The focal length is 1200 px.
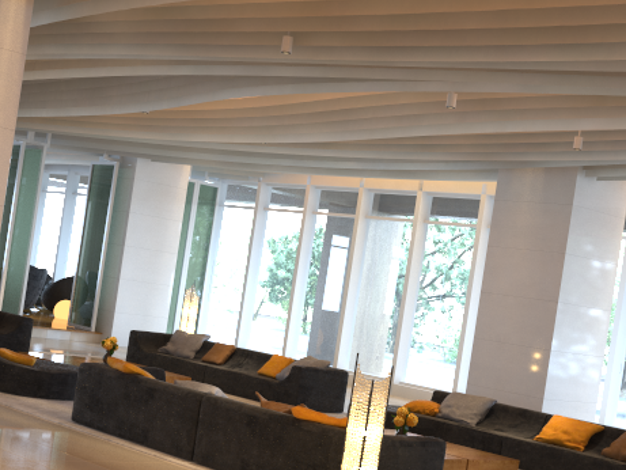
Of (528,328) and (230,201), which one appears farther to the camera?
(230,201)

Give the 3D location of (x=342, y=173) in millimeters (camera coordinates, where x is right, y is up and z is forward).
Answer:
(486, 1005, 19828)

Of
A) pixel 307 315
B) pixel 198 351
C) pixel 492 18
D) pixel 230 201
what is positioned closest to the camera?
pixel 492 18

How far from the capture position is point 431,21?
932cm

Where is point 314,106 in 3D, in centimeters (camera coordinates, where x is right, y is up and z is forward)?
(1, 158, 1503)

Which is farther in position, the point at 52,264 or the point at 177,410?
the point at 52,264

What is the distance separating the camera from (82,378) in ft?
36.3

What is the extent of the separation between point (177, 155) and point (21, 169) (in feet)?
9.06

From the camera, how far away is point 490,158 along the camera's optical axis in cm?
1521

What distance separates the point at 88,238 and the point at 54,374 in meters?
10.5

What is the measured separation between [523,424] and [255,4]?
594 centimetres

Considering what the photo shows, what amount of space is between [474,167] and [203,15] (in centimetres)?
671

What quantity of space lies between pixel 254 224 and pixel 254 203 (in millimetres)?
611

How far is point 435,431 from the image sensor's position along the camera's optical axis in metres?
13.5

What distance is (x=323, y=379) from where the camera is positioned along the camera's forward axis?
15442 millimetres

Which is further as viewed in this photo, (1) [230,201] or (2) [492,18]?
(1) [230,201]

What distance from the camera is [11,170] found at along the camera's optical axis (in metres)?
21.3

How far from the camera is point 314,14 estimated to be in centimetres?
981

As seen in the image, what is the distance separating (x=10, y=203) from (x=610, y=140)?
11516mm

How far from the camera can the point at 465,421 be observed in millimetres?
13603

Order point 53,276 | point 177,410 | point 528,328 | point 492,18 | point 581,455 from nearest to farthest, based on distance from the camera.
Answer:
point 492,18 → point 177,410 → point 581,455 → point 528,328 → point 53,276

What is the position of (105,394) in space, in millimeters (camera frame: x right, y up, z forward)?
(-1876, -1440, 10775)

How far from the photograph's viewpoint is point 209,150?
2039cm
